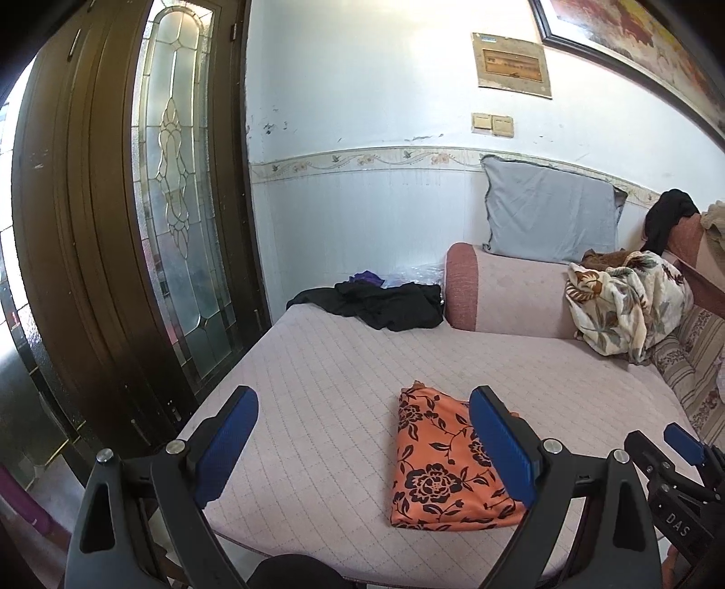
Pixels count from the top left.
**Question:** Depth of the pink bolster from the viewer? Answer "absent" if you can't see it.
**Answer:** about 817 millimeters

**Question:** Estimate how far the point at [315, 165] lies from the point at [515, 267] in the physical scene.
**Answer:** about 918 millimeters

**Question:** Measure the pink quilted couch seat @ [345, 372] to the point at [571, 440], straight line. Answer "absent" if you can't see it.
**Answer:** about 560 millimeters

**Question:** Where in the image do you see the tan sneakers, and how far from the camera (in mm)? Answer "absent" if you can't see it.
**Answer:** absent

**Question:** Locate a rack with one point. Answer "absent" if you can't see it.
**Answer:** absent

